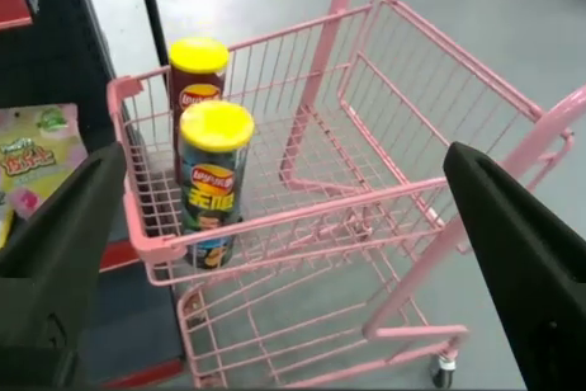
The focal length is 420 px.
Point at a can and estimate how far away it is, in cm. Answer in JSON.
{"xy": [199, 55], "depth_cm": 47.6}
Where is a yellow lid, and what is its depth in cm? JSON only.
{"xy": [217, 125], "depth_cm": 37.2}
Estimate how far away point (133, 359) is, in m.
0.93
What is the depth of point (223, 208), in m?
0.43
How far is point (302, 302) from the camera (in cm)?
111.0
